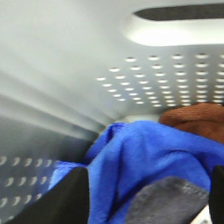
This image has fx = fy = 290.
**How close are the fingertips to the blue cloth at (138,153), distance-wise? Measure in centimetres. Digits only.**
3.8

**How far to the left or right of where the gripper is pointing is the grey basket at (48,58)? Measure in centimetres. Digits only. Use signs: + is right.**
-4.1

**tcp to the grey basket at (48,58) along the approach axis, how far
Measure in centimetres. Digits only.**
2.0

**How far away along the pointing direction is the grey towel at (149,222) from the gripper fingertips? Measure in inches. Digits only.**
0.4

